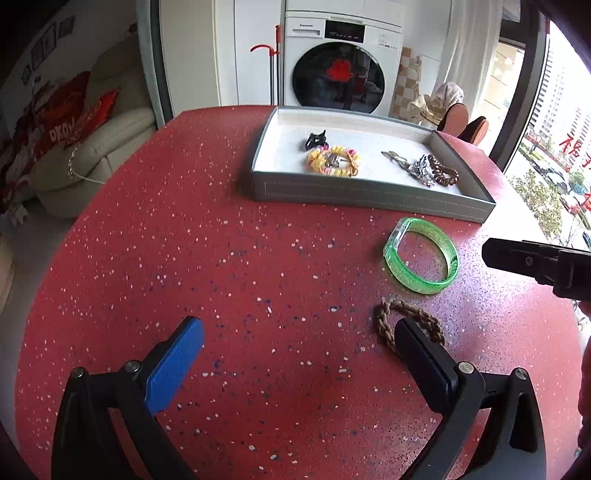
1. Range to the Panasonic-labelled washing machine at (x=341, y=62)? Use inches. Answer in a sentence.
The camera is 33 inches from the Panasonic-labelled washing machine at (x=341, y=62).
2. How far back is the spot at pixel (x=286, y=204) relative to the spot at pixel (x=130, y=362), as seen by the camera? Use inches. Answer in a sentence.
The spot at pixel (x=286, y=204) is 6 inches farther back.
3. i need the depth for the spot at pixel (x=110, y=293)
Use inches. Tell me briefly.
Roughly 6 inches.
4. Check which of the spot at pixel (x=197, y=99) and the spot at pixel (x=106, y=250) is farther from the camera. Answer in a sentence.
The spot at pixel (x=197, y=99) is the more distant one.
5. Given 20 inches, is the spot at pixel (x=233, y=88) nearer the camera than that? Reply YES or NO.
NO
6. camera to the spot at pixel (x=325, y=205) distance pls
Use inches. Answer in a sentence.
The depth is 9 inches.
